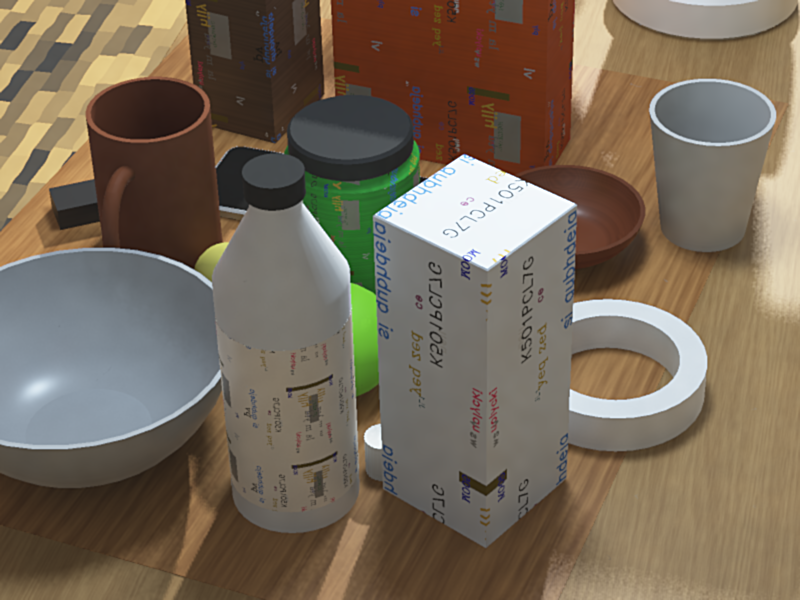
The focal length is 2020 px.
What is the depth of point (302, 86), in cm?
137.7
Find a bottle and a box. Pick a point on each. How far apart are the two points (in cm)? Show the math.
Bottle: pixel (286, 357), depth ≈ 99.2 cm
Box: pixel (474, 345), depth ≈ 97.6 cm
Offset in the image plane ≈ 9.2 cm
Depth offset = 99.2 − 97.6 = 1.6 cm
Distance = √(offset in the image plane² + depth offset²) = √(9.2² + 1.6²) = 9.3 cm
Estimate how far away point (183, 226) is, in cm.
120.1
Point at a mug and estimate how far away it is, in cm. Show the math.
Location: (155, 174)
Edges: (144, 77), (161, 255)
Size in the image = √((161 − 144)² + (255 − 77)²) = 179 px
Actual size ≈ 10.8 cm
Depth = focal length × actual size / size in the image = 2020 × 10.8 / 179 = 121.9 cm
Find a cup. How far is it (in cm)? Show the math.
Location: (705, 172)
Edges: (713, 79), (713, 251)
Size in the image = 251 − 79 = 172 px
Actual size ≈ 10.7 cm
Depth = focal length × actual size / size in the image = 2020 × 10.7 / 172 = 125.7 cm
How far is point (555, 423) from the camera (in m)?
1.057
